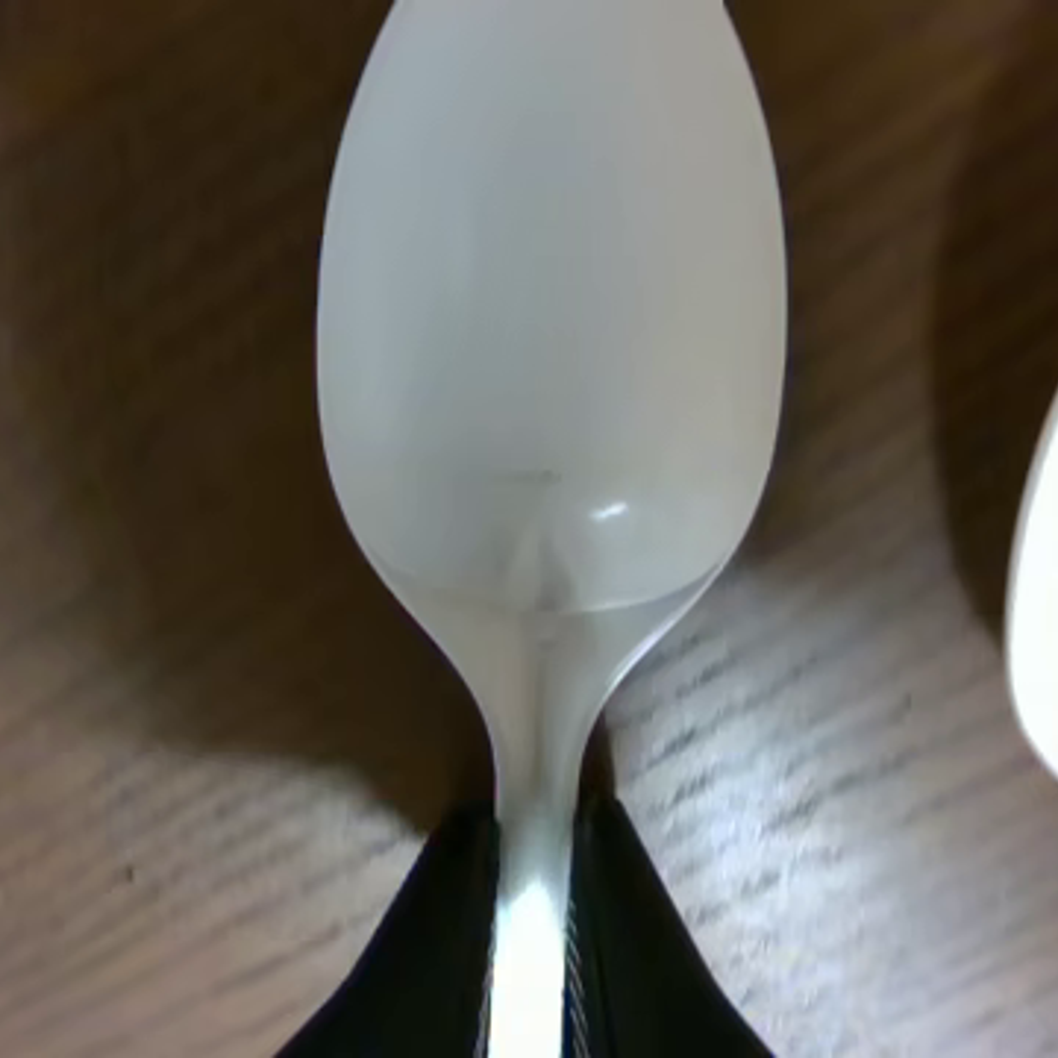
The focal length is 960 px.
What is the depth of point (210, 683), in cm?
9.0
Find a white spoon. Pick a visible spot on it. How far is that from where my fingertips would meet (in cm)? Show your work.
Where the fingertips would meet: at (524, 875), depth ≈ 9.5 cm
White spoon: at (551, 260), depth ≈ 7.3 cm
Forward = object depth - fingertip depth = 7.3 - 9.5 = -2.2 cm
Right of the fingertips ≈ 0.2 cm
Down from the fingertips ≈ -5.5 cm
Straight-line distance = √(forward² + right² + down²) = √((-2.2)² + 0.2² + (-5.5)²) = 5.9 cm
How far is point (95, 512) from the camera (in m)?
0.084
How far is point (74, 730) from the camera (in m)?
0.092
